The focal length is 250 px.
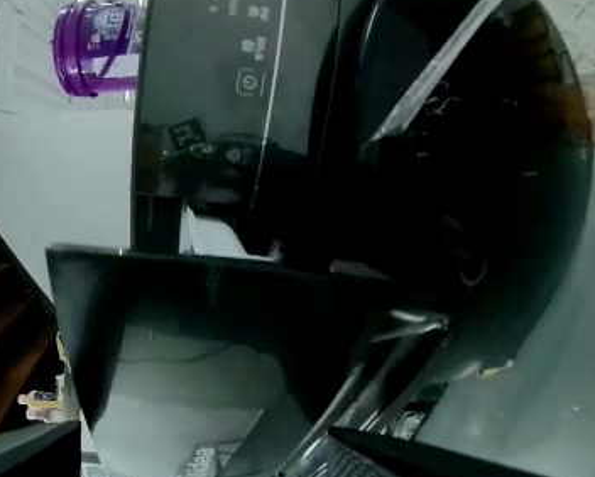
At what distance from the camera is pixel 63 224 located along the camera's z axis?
117.4cm

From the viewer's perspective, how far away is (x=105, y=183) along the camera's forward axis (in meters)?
1.29

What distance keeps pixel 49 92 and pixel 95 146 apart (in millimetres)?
1749

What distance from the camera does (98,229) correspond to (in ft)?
4.22

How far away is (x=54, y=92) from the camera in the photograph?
1.85 m

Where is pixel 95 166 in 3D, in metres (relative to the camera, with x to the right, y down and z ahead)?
(-1.157, -0.516, 1.256)

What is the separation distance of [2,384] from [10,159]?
55.01 inches

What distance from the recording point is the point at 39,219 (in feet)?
3.58

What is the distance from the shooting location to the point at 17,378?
0.65m

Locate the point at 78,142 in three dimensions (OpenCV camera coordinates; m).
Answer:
(-1.239, -0.681, 1.196)

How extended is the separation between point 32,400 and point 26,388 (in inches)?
28.27

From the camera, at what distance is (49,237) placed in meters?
1.13

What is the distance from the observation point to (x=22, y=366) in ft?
2.39

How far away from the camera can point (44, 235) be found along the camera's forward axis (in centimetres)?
111.7

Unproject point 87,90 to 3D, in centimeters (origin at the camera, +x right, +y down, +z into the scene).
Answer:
(-31.0, -27.2, 31.8)
